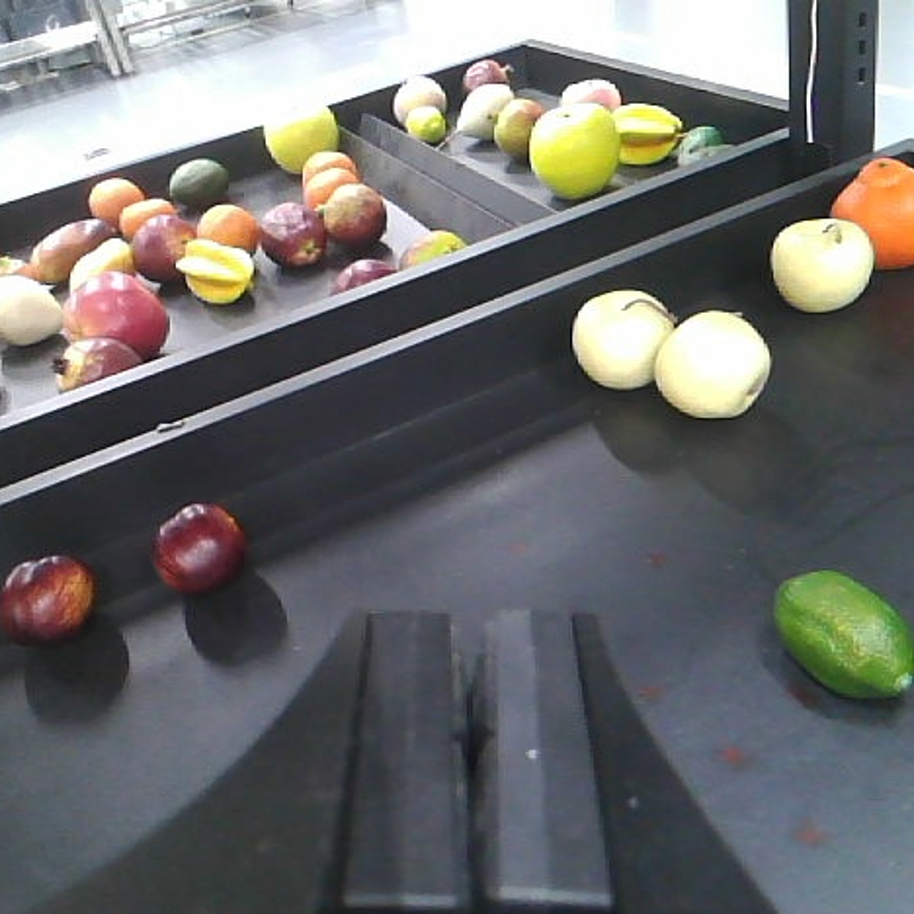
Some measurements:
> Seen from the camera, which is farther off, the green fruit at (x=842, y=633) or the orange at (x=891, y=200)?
The orange is further.
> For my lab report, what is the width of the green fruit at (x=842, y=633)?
I'd put it at 55mm.
